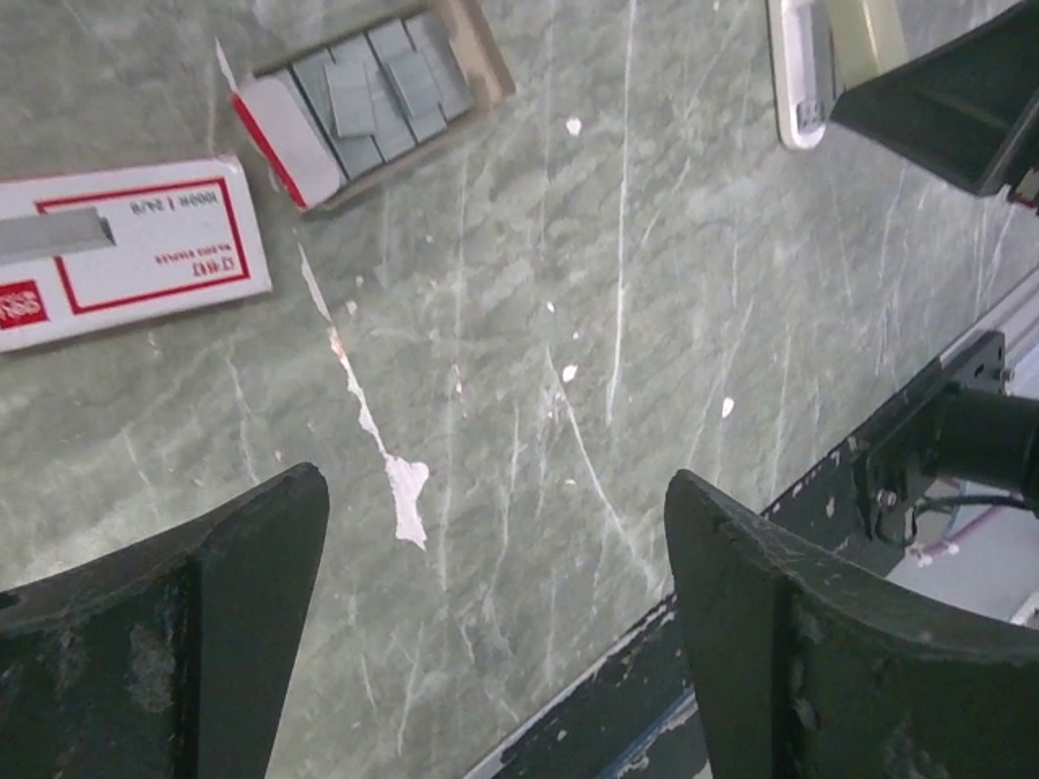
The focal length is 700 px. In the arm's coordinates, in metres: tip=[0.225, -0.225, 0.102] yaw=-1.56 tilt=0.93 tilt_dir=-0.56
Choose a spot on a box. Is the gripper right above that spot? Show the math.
Box: pixel (85, 252)
Where the gripper would land: (324, 410)
Error right in the picture ~ -0.065 m
Error up in the picture ~ 0.048 m
Picture right, in the arm's axes = (cos(yaw), sin(yaw)) = (cos(-1.56), sin(-1.56)) = (0.011, -1.000)
Picture up, in the arm's axes = (-sin(yaw), cos(yaw)) = (1.000, 0.011)
Move = error right * picture right + error up * picture up = -0.065 * (0.011, -1.000) + 0.048 * (1.000, 0.011) = (0.047, 0.066) m
Target = tip + move = (0.225, -0.225) + (0.047, 0.066) = (0.272, -0.159) m
Length of the move = sqrt(0.047**2 + 0.066**2) = 0.081 m
Lined up (within 0.02 m)? 0.081 >= 0.02, so no
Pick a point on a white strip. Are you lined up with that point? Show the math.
White strip: pixel (405, 471)
Where the gripper would land: (324, 410)
Error right in the picture ~ 0.029 m
Error up in the picture ~ -0.024 m
Picture right, in the arm's axes = (cos(yaw), sin(yaw)) = (cos(-1.56), sin(-1.56)) = (0.011, -1.000)
Picture up, in the arm's axes = (-sin(yaw), cos(yaw)) = (1.000, 0.011)
Move = error right * picture right + error up * picture up = 0.029 * (0.011, -1.000) + (-0.024) * (1.000, 0.011) = (-0.024, -0.029) m
Target = tip + move = (0.225, -0.225) + (-0.024, -0.029) = (0.201, -0.254) m
Length of the move = sqrt((-0.024)**2 + (-0.029)**2) = 0.038 m
Lined up (within 0.02 m)? 0.038 >= 0.02, so no
